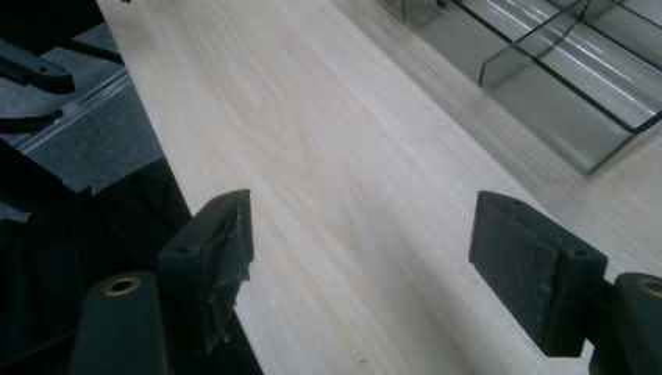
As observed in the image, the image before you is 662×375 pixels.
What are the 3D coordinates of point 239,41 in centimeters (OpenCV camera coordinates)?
(-6.0, -9.7, 22.6)

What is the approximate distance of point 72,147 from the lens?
3.912 ft

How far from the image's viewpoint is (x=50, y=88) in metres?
0.194

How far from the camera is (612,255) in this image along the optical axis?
0.429 ft

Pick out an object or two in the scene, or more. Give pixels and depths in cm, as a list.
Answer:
- box [562, 77]: 16.3 cm

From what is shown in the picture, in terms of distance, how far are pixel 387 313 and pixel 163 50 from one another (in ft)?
0.755

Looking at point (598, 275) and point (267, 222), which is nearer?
point (598, 275)

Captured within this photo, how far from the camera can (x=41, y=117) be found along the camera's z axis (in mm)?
1261

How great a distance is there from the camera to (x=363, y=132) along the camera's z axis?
0.177m

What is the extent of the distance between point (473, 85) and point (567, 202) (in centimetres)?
7.1

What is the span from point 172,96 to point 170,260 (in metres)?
0.188

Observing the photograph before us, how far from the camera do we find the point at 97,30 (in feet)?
4.321

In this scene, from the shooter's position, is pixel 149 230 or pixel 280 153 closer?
pixel 280 153

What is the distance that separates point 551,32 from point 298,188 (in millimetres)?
141

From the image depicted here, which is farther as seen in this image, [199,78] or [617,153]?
[199,78]

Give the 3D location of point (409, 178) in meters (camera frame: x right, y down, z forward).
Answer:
(0.038, -0.004, 0.161)

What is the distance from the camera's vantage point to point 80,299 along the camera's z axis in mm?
256

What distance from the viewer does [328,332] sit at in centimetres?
14.3
